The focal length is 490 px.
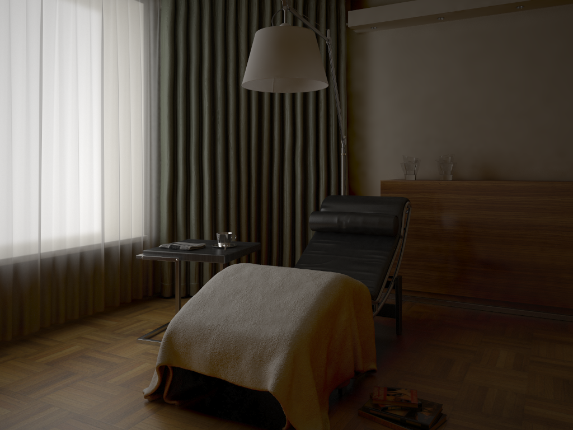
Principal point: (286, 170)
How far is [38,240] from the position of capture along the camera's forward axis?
9.45ft

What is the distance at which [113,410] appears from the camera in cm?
201

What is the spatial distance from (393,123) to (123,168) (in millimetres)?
2197

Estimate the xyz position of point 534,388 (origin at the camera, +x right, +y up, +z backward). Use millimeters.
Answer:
(1102, -972, -2200)

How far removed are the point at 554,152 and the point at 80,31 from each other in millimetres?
3393

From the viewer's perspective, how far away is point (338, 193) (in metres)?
4.16

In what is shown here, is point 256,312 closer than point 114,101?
Yes

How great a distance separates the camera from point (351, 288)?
7.32ft

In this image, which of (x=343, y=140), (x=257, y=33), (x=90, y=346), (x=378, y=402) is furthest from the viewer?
(x=343, y=140)

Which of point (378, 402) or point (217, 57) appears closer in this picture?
point (378, 402)

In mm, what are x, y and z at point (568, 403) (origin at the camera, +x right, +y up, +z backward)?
(1179, -972, -2064)

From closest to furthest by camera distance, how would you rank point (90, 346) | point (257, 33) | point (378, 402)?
point (378, 402) → point (257, 33) → point (90, 346)

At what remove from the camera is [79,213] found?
3121 millimetres

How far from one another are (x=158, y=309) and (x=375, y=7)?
2.85 meters

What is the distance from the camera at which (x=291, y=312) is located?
1932 mm

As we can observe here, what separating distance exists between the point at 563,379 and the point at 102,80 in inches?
123

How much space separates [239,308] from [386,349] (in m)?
1.08

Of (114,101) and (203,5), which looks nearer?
(114,101)

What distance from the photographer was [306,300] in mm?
1988

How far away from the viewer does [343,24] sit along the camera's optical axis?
4.15m

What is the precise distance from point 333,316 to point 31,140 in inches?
78.8

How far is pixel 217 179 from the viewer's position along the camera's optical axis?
3823 mm

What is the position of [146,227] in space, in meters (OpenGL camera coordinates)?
(-1.04, -0.42, -3.69)
